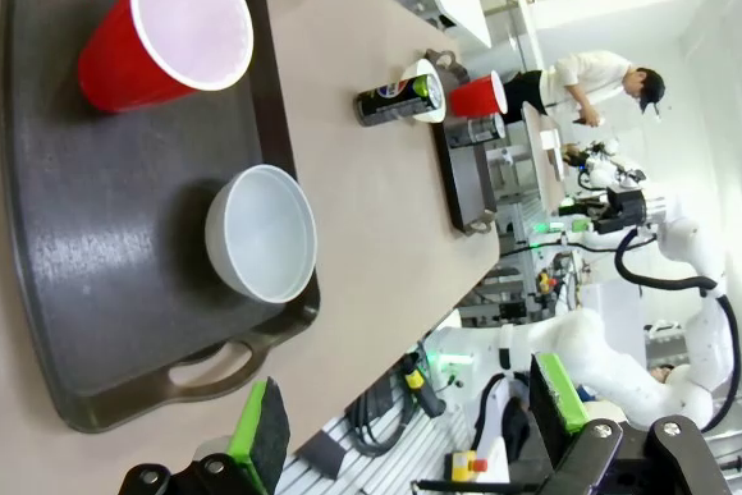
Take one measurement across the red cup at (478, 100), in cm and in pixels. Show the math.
Physical size ≈ 8.1 cm
Endpoints: (473, 80), (482, 116)
Apparent size = √((482 − 473)² + (116 − 80)²) = 37 px
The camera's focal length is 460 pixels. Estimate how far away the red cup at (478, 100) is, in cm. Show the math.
Depth = focal length × physical size ÷ apparent size = 460 × 8.1 ÷ 37 = 100.7 cm
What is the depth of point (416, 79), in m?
0.615
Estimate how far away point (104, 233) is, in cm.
30.1
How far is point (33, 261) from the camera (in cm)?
24.5
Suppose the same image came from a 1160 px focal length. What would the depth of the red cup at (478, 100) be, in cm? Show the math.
Depth = focal length × physical size ÷ apparent size = 1160 × 8.1 ÷ 37 = 253.9 cm
